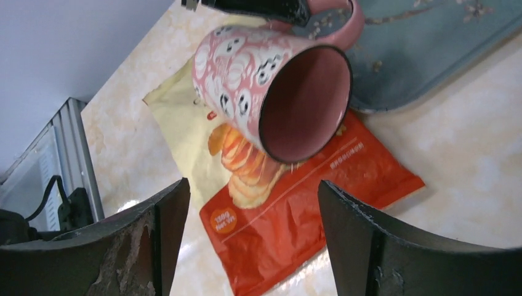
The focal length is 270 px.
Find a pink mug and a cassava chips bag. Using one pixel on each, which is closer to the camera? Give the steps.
Pink mug: pixel (273, 76), depth ≈ 15.6 cm
Cassava chips bag: pixel (254, 193), depth ≈ 26.6 cm
Compare the depths: 15.6 < 26.6
Answer: pink mug
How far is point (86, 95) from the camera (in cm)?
55.5
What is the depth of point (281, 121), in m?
0.225
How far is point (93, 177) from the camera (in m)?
0.445
